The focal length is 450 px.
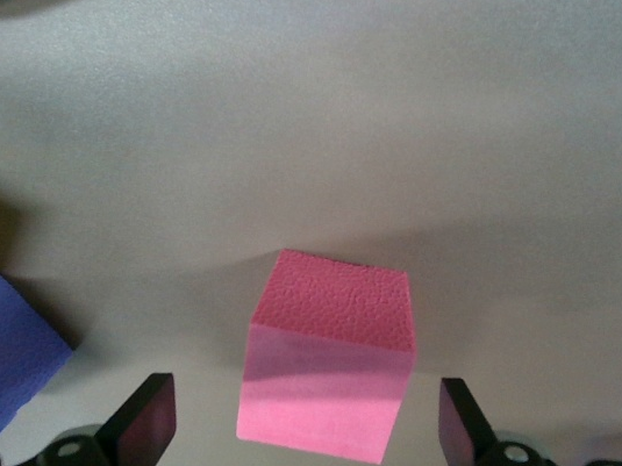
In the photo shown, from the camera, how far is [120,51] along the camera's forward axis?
0.605 feet

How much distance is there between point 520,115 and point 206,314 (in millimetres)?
174

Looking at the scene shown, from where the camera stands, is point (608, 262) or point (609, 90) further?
point (608, 262)

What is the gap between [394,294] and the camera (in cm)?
19.0

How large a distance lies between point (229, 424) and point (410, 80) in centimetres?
21.5

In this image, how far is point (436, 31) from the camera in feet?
0.54

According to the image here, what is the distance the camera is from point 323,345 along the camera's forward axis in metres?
0.16

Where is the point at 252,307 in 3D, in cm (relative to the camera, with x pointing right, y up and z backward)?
(-2.9, -3.7, -22.9)

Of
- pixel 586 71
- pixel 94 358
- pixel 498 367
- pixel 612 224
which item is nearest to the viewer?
pixel 586 71

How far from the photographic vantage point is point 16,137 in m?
0.21

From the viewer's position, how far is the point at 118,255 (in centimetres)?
22.6

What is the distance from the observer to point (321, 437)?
0.18m

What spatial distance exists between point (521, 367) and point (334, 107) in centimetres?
16.1

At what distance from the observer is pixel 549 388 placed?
0.748ft

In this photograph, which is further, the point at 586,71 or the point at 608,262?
the point at 608,262

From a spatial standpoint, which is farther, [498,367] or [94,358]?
[94,358]

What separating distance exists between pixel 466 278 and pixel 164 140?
15.0 centimetres

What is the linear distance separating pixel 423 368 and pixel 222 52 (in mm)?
179

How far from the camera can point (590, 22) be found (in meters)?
0.16

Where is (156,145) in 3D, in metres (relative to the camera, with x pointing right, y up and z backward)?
(-0.067, 0.038, -0.200)

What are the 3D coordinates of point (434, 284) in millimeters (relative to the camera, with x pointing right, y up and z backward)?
(58, -24, -211)

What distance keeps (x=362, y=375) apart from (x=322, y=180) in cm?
8.3

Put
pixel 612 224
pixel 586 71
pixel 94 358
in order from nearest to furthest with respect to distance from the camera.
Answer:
1. pixel 586 71
2. pixel 612 224
3. pixel 94 358
